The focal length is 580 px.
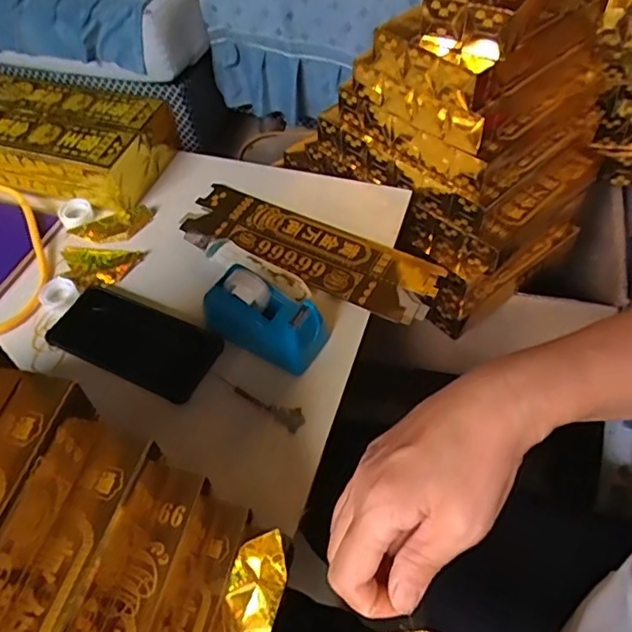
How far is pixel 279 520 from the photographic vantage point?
17.93 inches

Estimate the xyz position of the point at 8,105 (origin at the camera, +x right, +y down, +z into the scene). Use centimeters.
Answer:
(-38.0, -26.0, 71.1)

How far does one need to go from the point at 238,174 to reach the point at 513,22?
1.129ft

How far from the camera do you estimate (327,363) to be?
53.3 cm

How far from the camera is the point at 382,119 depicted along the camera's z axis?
2.209 ft

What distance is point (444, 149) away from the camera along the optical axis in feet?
2.047

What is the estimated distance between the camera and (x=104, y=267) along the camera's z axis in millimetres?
620

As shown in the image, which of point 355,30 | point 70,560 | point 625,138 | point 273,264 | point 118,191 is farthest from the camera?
point 355,30

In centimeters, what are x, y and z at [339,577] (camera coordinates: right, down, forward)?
(1.2, 13.5, 29.8)

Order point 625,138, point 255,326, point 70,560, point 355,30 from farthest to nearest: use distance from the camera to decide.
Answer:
point 355,30 → point 625,138 → point 255,326 → point 70,560

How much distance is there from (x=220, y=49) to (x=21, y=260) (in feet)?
3.066

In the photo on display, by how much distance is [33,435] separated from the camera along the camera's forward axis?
25.9 centimetres

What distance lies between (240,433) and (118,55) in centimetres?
107.0

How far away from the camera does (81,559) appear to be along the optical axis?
0.268 metres

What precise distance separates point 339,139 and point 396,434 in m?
0.505

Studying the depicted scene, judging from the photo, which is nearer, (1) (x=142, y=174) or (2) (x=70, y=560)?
(2) (x=70, y=560)

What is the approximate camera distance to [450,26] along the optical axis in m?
0.544

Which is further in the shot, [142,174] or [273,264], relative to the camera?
[142,174]

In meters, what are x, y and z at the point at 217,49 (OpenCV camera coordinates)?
(-0.234, -0.632, 1.364)

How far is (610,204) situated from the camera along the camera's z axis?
2.829 ft

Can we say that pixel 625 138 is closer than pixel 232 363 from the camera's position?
No

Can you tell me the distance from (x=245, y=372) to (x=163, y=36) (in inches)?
38.24

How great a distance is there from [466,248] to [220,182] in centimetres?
30.4
